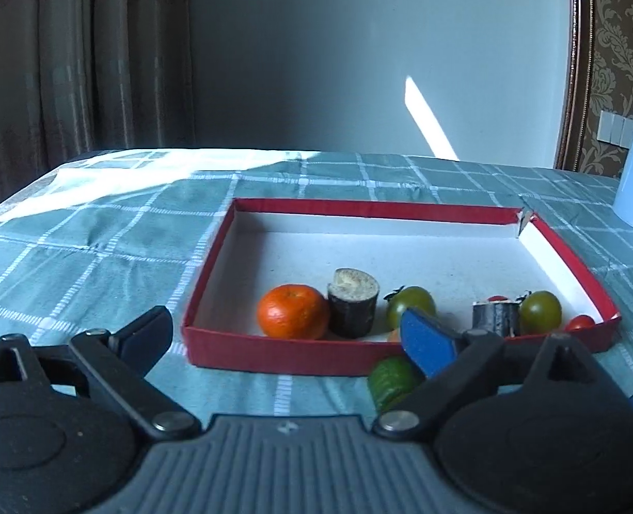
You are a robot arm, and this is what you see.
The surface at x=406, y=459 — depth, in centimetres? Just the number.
5.5
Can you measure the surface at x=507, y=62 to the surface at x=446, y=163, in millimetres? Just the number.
582
